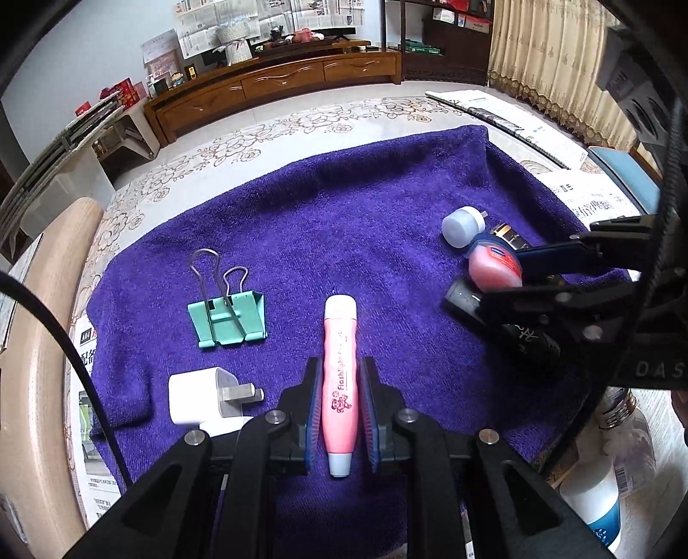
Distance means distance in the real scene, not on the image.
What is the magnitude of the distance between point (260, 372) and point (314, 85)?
198.3 cm

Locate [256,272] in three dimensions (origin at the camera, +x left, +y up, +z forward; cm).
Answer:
(5.3, 1.7, 16.2)

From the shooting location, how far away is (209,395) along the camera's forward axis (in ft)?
0.328

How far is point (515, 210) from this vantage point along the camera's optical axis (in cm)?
17.7

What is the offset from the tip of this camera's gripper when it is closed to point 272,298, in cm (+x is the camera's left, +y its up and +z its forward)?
(3.9, 3.5, 2.1)

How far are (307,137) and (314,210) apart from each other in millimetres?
145

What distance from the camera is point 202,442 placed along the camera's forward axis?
2.45 inches

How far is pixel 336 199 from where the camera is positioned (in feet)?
0.613

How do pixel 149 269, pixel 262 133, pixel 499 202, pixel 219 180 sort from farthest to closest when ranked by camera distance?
pixel 262 133
pixel 219 180
pixel 499 202
pixel 149 269

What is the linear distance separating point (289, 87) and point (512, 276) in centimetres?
193.3

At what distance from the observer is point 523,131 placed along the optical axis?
264 mm

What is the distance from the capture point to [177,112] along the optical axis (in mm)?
1167

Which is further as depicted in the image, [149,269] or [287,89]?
[287,89]

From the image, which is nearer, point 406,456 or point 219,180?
point 406,456

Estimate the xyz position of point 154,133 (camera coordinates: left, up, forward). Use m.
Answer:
(1.268, 1.137, 1.200)

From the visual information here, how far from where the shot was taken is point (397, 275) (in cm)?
15.3

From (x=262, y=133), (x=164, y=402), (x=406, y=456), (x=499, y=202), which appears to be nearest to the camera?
(x=406, y=456)

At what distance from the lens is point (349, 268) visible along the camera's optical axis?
15.7 cm

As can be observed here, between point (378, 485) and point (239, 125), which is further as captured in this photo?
point (239, 125)

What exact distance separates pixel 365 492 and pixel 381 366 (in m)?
0.064

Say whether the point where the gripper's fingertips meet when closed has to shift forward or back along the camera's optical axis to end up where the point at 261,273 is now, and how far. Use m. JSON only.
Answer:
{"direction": "forward", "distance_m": 0.031}

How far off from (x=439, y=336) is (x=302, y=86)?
1960 mm

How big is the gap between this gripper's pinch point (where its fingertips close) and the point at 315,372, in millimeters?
25

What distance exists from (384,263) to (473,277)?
0.177 ft

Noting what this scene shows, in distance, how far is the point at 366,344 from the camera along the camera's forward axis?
0.135 m

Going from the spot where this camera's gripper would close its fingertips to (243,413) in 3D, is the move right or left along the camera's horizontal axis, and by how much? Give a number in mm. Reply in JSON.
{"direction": "left", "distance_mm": 49}

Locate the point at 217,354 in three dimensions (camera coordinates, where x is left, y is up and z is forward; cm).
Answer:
(6.9, -3.1, 13.7)
